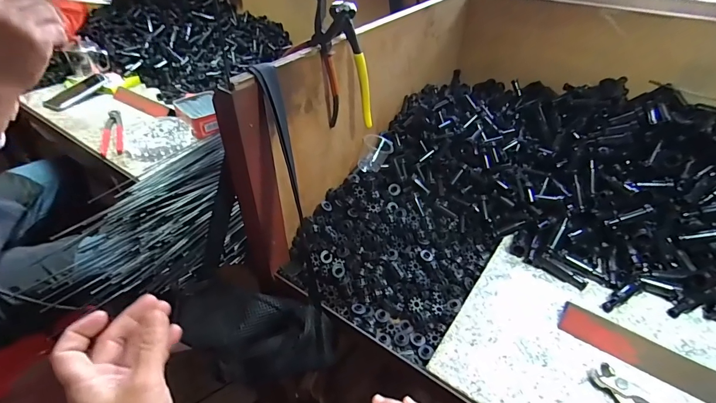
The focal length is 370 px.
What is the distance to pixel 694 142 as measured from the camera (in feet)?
1.846

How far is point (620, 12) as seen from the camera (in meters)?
0.650

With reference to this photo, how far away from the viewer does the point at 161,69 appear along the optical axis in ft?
3.528

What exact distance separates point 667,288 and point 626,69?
1.340ft

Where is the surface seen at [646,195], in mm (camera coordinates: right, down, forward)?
(420, -8, 544)

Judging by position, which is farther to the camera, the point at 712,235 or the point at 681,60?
the point at 681,60

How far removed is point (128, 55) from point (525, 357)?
1.244 meters

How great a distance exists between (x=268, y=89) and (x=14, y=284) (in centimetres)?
69.7

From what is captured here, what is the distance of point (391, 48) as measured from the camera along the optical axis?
600 mm

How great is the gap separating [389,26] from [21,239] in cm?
103.5

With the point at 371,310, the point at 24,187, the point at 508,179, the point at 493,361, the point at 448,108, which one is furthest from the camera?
the point at 24,187

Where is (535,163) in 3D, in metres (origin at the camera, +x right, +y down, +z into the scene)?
(0.297, -0.064, 0.625)

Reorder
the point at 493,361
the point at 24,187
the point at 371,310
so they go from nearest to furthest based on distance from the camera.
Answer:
the point at 493,361 < the point at 371,310 < the point at 24,187

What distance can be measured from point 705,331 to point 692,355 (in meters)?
0.046

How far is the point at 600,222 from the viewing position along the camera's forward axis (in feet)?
1.860

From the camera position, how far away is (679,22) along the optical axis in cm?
57.0

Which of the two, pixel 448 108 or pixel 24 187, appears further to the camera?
pixel 24 187

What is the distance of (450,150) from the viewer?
61.5 cm

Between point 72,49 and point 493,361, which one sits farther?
point 72,49

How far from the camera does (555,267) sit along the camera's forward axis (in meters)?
0.531

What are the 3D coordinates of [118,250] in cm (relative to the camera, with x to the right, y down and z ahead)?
(-33.9, 6.9, 52.9)

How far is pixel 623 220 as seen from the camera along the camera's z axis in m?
0.548

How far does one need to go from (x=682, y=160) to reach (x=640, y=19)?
0.818ft
